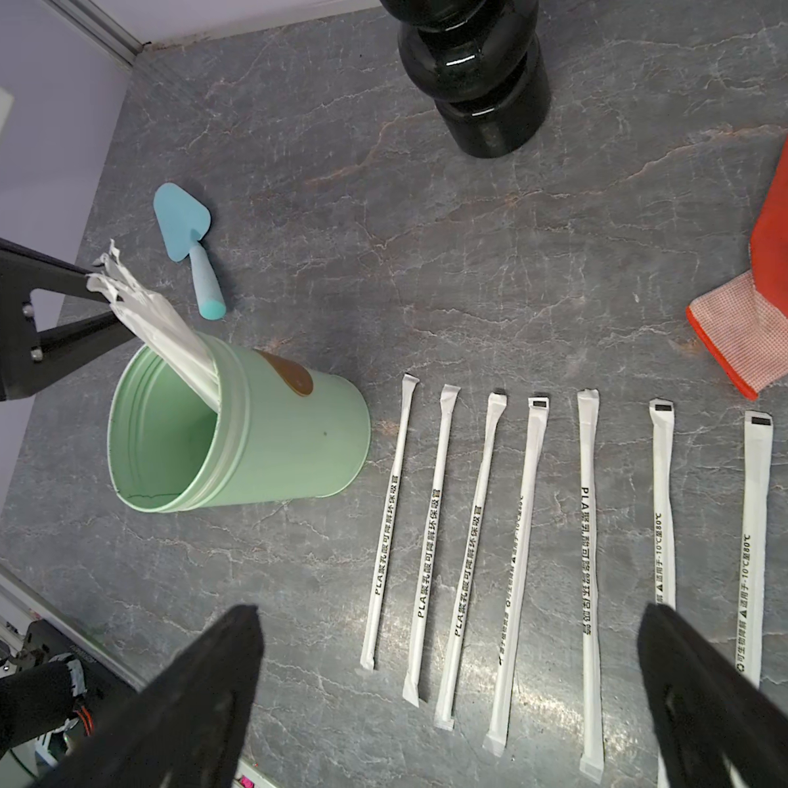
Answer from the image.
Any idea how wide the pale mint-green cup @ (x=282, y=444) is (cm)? 9.7cm
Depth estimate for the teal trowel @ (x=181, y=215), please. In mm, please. 530mm
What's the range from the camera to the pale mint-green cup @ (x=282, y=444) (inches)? 11.7in
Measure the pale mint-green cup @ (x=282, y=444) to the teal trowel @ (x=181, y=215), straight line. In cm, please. 38.5cm
